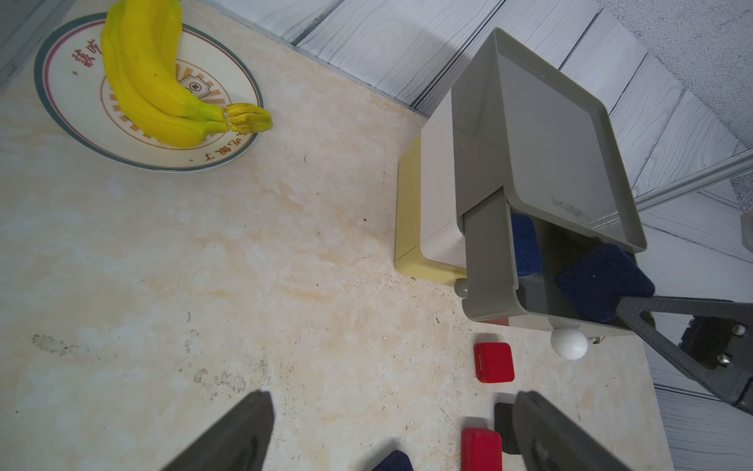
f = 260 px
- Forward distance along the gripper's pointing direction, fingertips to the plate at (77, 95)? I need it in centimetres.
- The fingertips would draw level with the plate at (77, 95) after a forward move of 24 cm.
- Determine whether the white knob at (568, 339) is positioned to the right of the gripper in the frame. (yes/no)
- yes
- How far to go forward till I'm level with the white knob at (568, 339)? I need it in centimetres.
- The gripper's remaining advance to be level with the white knob at (568, 339) is 12 cm.
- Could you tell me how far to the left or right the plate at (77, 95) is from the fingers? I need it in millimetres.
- The TCP must translate sideways to align with the plate at (77, 95), by 310 mm to the left.
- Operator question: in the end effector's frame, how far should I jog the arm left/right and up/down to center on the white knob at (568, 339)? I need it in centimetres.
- In gripper coordinates, pointing the fingers straight at the white knob at (568, 339) calls for a shift of 17 cm to the right and 9 cm down.
